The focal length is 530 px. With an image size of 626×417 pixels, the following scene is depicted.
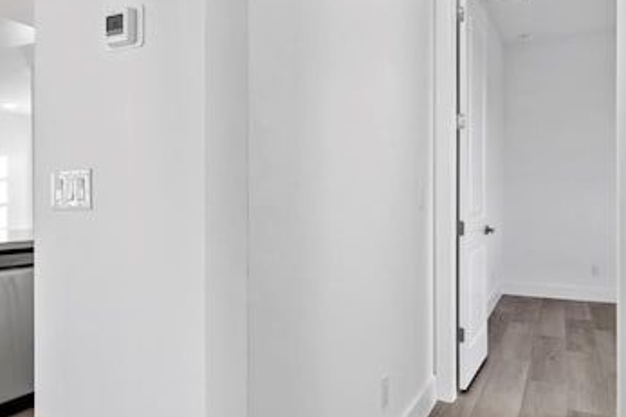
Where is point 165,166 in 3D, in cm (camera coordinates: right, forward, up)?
(-39, 140, 11)

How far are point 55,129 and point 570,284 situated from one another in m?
5.67

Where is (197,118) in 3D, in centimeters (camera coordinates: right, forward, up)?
(-30, 135, 23)

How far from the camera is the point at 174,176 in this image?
4.56ft

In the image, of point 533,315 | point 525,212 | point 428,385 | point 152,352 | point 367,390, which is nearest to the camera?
point 152,352

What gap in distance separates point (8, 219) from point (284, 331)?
10.7 m

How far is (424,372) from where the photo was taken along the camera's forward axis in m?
2.75

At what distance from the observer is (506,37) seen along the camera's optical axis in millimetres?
5835

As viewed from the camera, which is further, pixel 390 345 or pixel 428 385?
pixel 428 385

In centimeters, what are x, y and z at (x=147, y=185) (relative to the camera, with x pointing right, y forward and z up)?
(-45, 143, 6)

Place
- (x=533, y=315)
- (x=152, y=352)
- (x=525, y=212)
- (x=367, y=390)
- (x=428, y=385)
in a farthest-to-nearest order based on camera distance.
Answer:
(x=525, y=212) → (x=533, y=315) → (x=428, y=385) → (x=367, y=390) → (x=152, y=352)

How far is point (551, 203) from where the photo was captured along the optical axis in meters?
5.98

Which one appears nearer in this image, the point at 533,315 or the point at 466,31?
the point at 466,31

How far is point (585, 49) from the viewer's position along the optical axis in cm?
582

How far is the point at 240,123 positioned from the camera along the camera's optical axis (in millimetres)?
1194

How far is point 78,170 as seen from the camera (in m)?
1.53

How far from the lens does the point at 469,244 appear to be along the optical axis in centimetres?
315

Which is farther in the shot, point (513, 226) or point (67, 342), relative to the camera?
point (513, 226)

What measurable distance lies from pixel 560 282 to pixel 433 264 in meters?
3.66

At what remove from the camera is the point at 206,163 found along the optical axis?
1.23 m

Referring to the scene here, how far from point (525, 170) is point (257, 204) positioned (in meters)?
5.54

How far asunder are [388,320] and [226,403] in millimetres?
1106

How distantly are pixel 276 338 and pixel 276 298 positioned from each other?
3.9 inches
